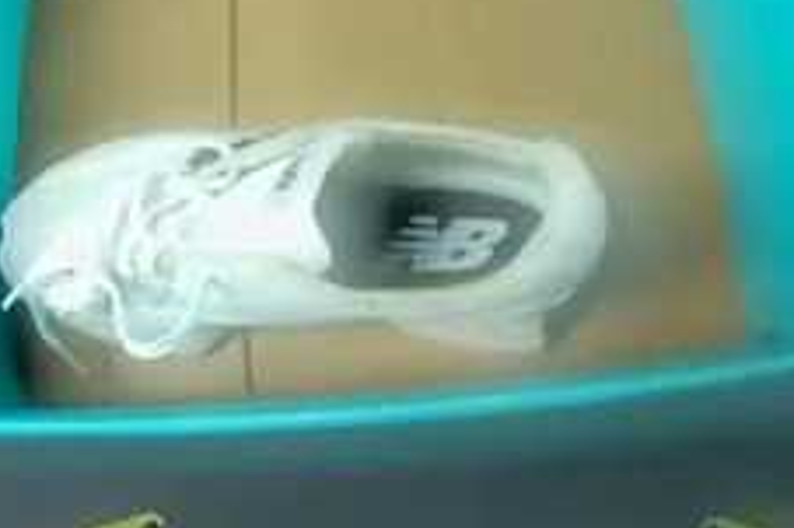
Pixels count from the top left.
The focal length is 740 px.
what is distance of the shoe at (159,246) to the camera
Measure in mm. The depth is 279mm.
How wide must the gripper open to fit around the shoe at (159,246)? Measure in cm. It measures about 7.1cm.
